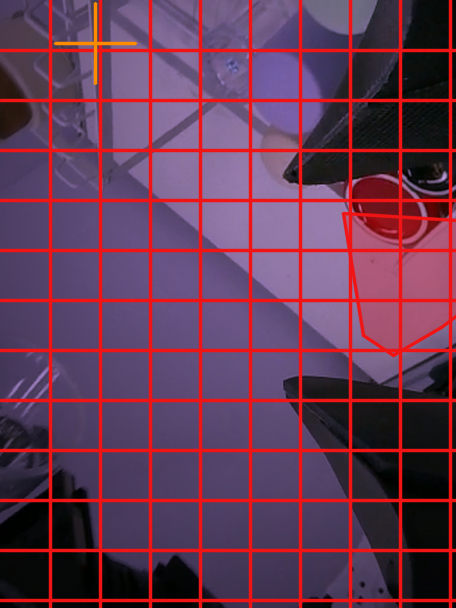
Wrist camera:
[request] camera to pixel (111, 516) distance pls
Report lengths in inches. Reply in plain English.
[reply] The photo places pixel (111, 516) at a depth of 30.4 inches.
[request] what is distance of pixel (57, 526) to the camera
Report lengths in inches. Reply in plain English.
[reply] Relative to the camera, pixel (57, 526) sits at a depth of 9.1 inches.
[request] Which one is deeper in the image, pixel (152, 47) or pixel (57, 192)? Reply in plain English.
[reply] Of pixel (57, 192) and pixel (152, 47), the more remote from the camera is pixel (57, 192).
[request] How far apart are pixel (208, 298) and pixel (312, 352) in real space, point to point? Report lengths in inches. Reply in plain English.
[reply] The 3D distance between pixel (208, 298) and pixel (312, 352) comes to 8.3 inches.
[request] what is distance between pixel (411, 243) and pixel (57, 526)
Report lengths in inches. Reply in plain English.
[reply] Pixel (411, 243) and pixel (57, 526) sit about 12.8 inches from each other.
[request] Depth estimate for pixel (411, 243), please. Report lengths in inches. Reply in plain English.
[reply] The estimated depth of pixel (411, 243) from the camera is 16.2 inches.
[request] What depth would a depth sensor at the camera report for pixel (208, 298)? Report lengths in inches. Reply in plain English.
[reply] The camera is separated from pixel (208, 298) by 36.6 inches.
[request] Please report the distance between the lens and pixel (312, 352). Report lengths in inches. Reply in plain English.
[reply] As far as I can tell, pixel (312, 352) is 36.4 inches from the camera.
